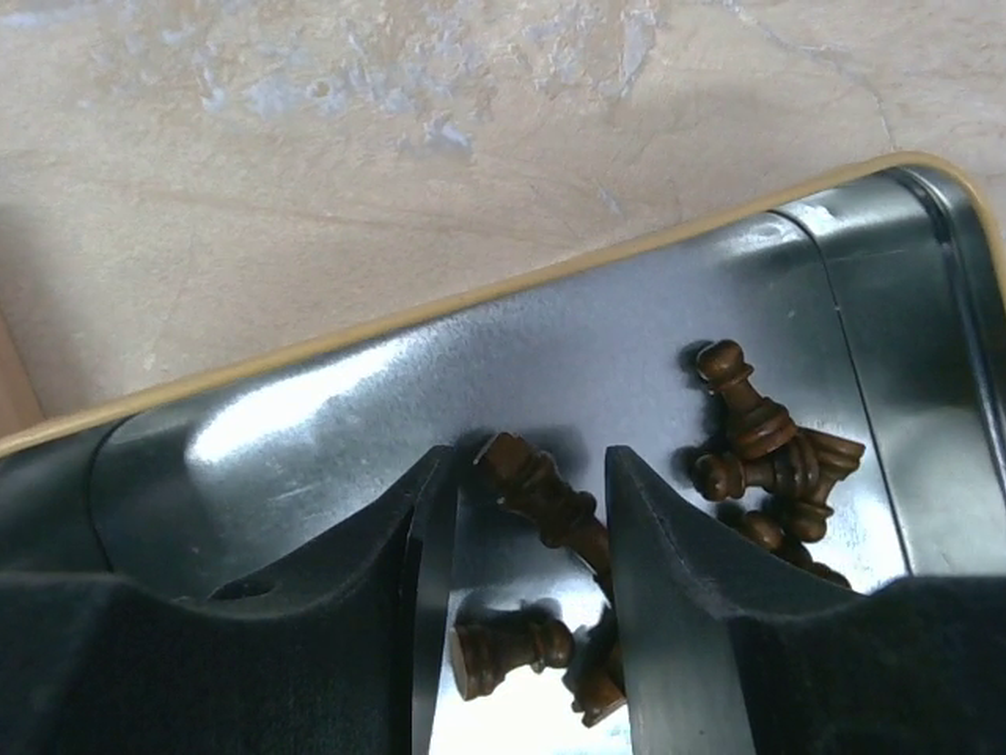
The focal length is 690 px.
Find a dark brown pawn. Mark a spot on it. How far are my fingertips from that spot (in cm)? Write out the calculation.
Where the fingertips would meet: at (530, 458), depth ≈ 15.0 cm
Dark brown pawn: at (522, 640), depth ≈ 16.0 cm
Forward = object depth - fingertip depth = 16.0 - 15.0 = 1.0 cm
Right of the fingertips ≈ -0.2 cm
Down from the fingertips ≈ 4.4 cm
Distance = √(forward² + right² + down²) = √(1.0² + (-0.2)² + 4.4²) = 4.5 cm
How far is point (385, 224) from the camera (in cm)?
15.6
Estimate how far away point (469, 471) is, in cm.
16.0
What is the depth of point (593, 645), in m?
0.169
